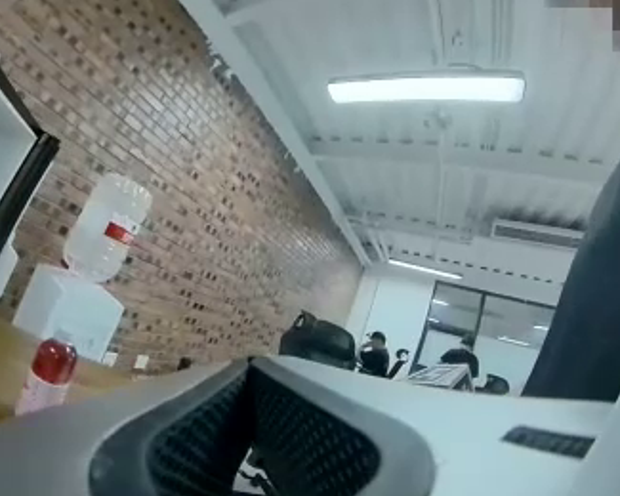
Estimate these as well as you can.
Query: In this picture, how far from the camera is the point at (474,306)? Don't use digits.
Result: Five hundred fifteen centimetres.
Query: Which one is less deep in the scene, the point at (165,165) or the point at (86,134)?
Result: The point at (86,134).
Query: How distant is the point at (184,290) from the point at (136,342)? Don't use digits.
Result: Forty-eight centimetres.
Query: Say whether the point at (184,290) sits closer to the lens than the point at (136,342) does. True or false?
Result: False.
